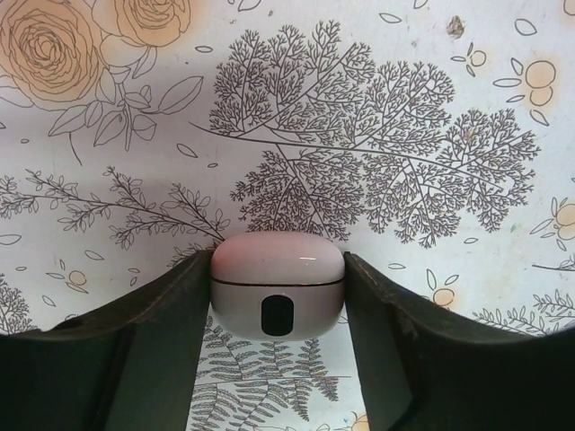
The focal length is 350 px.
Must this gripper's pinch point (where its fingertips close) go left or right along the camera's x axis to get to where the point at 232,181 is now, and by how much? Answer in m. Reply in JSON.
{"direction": "left", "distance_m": 0.018}

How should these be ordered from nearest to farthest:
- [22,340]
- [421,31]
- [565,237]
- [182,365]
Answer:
1. [22,340]
2. [182,365]
3. [421,31]
4. [565,237]

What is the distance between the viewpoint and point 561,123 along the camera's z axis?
0.13 meters

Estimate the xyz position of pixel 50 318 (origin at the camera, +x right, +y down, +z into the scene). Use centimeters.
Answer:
(-10.6, 4.6, 16.1)

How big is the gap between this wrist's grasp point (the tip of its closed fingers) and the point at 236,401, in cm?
8.2

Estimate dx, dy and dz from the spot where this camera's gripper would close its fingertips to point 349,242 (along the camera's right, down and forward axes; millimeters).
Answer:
(30, -8, 0)

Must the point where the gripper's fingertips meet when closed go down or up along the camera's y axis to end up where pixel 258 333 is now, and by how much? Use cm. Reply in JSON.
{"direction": "down", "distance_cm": 2.6}

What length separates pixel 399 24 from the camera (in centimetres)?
12.3

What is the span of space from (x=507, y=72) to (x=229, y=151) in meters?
0.11

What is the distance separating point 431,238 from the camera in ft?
0.49

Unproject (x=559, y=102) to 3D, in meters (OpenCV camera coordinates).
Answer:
(0.106, -0.044, 0.132)

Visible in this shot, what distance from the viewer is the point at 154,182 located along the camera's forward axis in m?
0.14

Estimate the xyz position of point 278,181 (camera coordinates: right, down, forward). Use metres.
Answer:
(-0.001, -0.015, 0.141)

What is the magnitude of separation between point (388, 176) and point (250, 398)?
0.13 meters

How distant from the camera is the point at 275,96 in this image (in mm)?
131

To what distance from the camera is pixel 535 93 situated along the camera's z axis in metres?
0.13

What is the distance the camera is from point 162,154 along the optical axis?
0.451 ft

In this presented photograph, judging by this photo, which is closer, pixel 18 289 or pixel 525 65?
pixel 525 65

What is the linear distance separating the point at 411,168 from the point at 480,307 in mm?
75

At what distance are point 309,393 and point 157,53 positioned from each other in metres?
0.17

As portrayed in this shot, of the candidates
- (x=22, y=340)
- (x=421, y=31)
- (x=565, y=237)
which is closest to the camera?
(x=22, y=340)

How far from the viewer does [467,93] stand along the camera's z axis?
131mm

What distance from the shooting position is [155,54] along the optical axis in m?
0.13

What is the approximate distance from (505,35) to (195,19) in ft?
0.36

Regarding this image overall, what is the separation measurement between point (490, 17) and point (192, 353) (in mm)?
149

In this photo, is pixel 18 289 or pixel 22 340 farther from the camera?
pixel 18 289

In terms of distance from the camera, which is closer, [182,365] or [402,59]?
[182,365]
